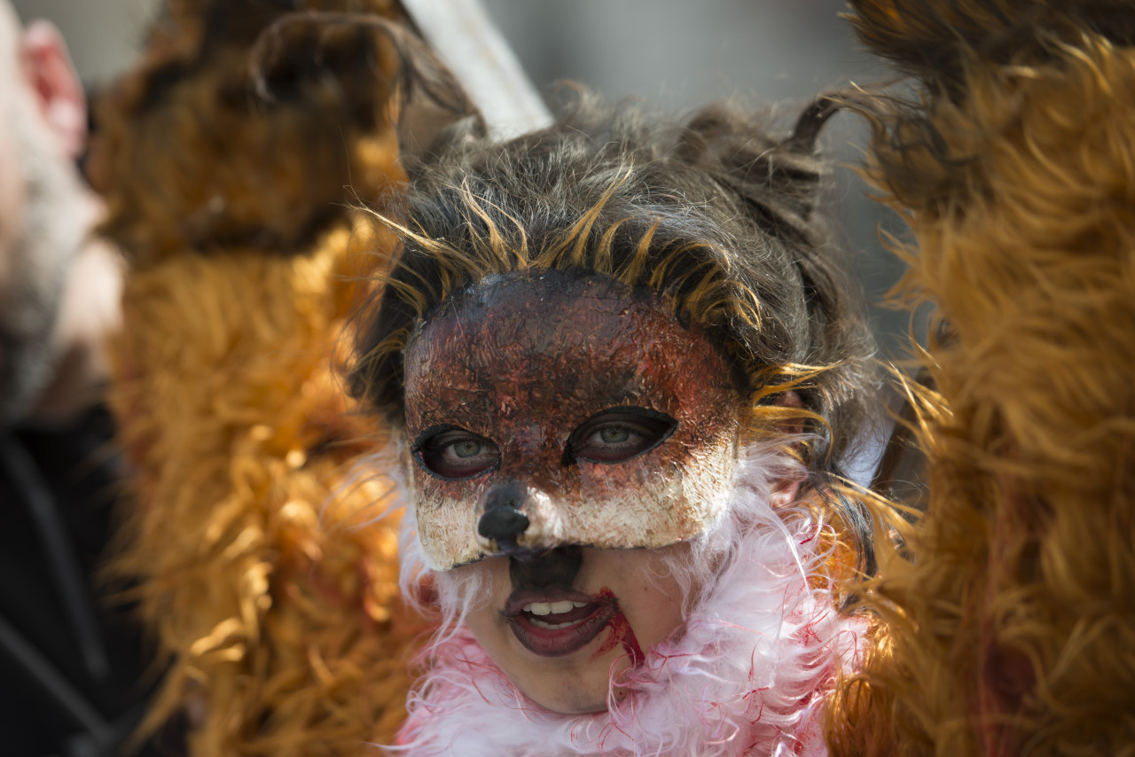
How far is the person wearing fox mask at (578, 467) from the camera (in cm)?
154.2
